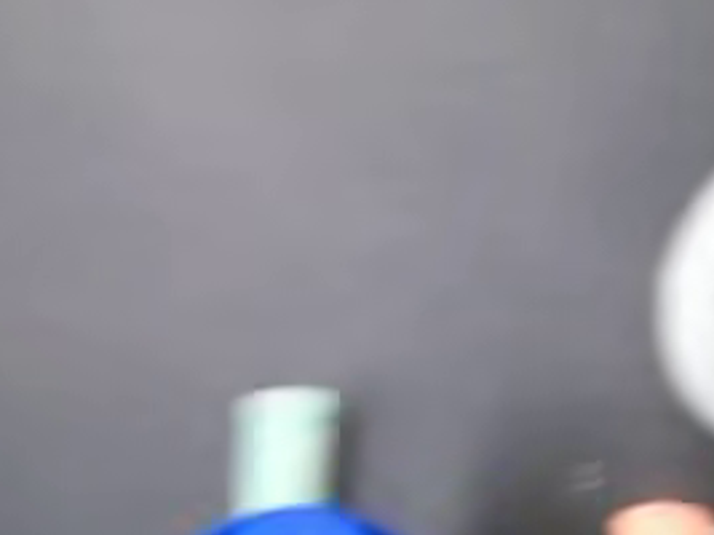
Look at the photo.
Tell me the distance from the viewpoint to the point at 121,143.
4.2 in from the camera.

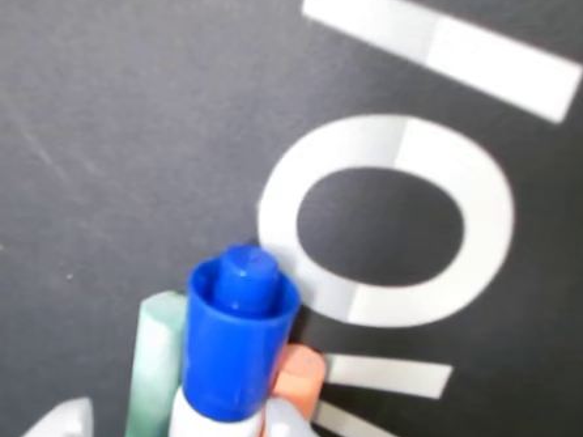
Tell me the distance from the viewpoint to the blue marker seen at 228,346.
2.7 in from the camera.

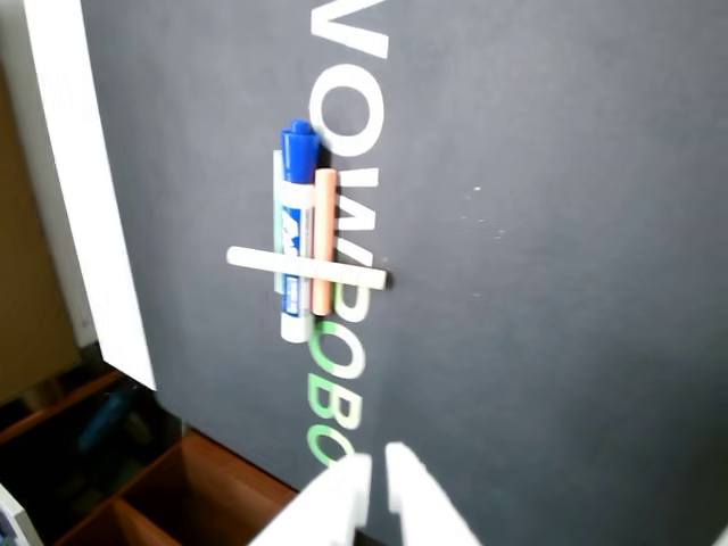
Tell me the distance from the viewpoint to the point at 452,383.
8.1 in from the camera.

